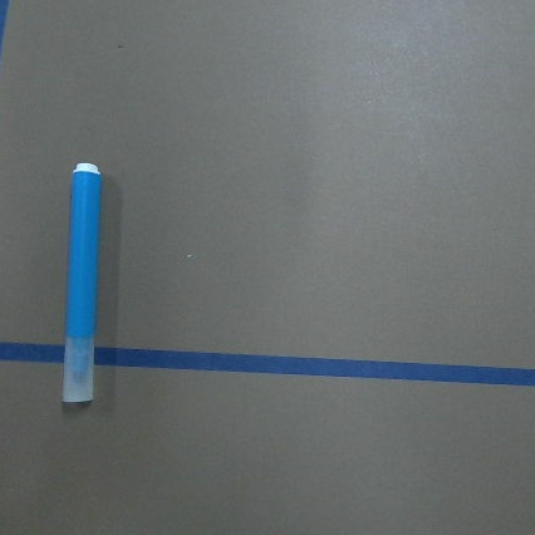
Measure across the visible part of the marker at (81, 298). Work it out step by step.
Real size ≈ 13.2 cm
Edge pixels: (77, 401), (87, 163)
Apparent size = √((87 − 77)² + (401 − 163)²) = 238 px
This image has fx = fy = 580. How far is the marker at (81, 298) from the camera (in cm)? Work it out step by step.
Depth = focal length × real size / apparent size = 580 × 13.2 / 238 = 32.2 cm
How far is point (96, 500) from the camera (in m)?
0.315
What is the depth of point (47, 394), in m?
0.321
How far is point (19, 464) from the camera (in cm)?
31.4
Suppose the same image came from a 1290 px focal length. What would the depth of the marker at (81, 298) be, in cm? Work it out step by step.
Depth = focal length × real size / apparent size = 1290 × 13.2 / 238 = 71.5 cm
